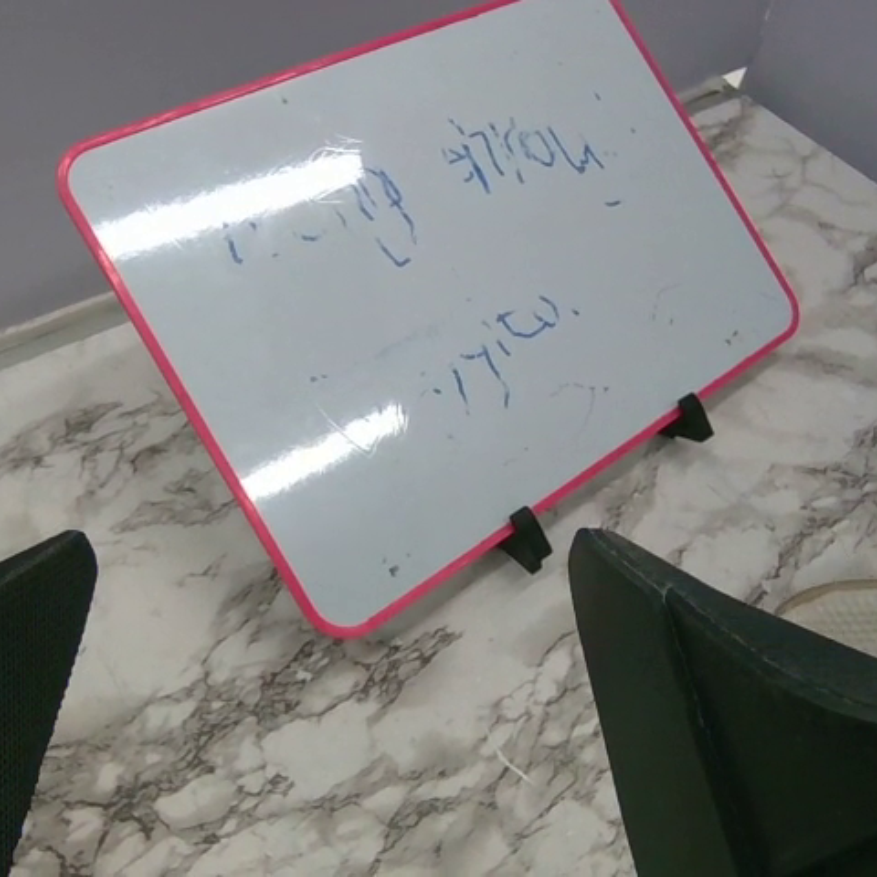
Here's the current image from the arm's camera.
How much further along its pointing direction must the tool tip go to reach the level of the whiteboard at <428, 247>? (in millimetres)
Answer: 312 millimetres
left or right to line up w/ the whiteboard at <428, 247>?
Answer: Right
